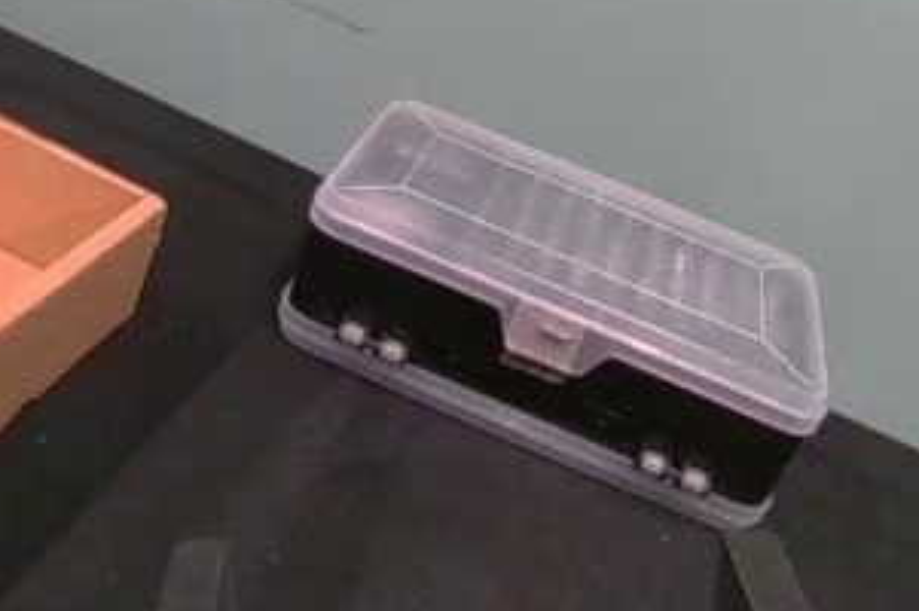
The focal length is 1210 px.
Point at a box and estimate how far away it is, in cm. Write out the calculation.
Position in the image: (609, 331)
Edge pixels: (313, 207), (820, 418)
Apparent size = √((820 - 313)² + (418 - 207)²) = 549 px
True size ≈ 15.1 cm
Distance = focal length × true size / apparent size = 1210 × 15.1 / 549 = 33.3 cm
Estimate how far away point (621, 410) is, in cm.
34.3
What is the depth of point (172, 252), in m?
0.382
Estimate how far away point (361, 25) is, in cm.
72.1
